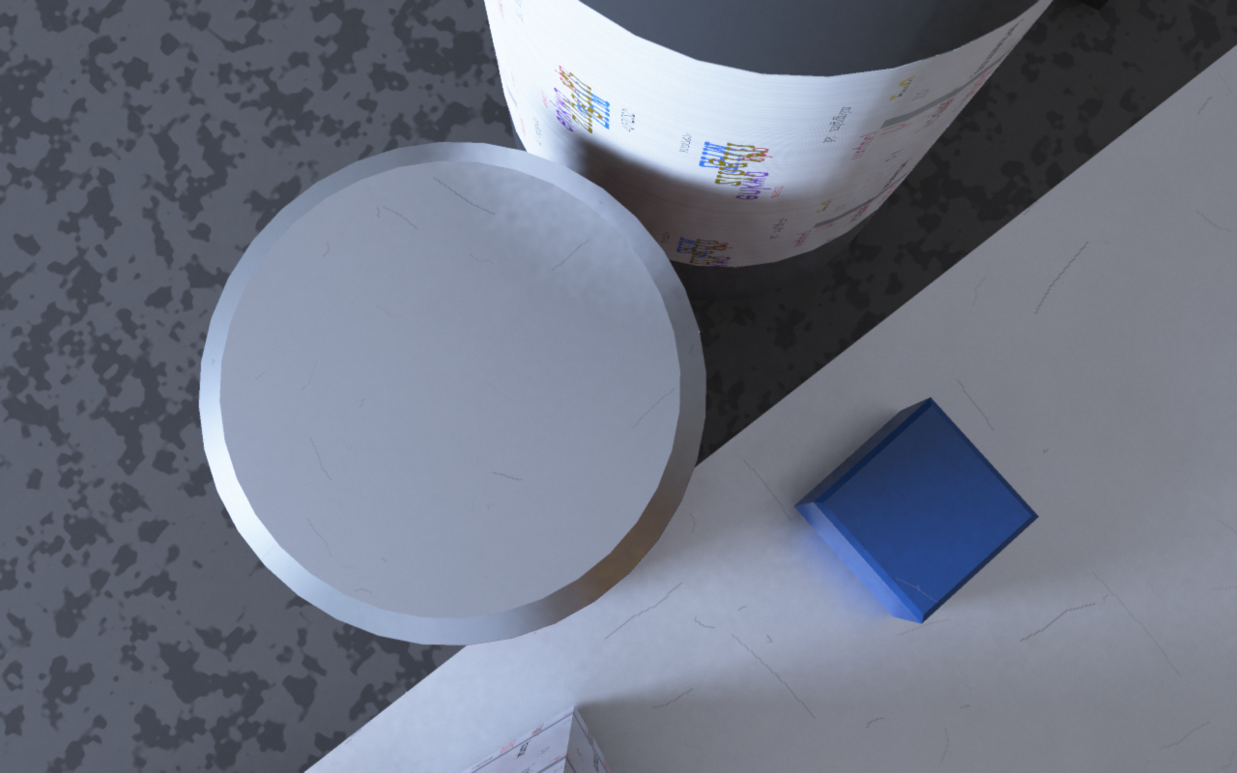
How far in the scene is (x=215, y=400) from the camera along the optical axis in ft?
0.681

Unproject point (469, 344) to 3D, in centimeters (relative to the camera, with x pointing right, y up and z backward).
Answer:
(-2.1, 0.6, -20.8)

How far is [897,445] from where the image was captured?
28.6 cm

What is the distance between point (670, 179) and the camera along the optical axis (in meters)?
0.222

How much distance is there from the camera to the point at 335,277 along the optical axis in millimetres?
209

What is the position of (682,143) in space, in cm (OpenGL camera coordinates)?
(0.9, 3.4, -20.1)

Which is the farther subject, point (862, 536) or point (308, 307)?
point (862, 536)

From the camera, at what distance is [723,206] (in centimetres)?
23.2

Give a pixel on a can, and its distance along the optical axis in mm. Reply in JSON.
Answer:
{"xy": [452, 393], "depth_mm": 207}

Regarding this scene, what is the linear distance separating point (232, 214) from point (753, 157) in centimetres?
15.9

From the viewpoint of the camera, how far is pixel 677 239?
26.2 cm

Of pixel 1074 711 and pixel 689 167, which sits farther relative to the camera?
pixel 1074 711

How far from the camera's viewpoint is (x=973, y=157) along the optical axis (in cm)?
32.5

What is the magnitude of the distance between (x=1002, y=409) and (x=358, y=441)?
16.6cm

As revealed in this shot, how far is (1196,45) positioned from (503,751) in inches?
8.64

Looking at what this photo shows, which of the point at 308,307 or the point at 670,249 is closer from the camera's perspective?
the point at 308,307

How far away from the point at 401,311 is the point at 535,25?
46 mm

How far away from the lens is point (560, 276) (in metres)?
0.209
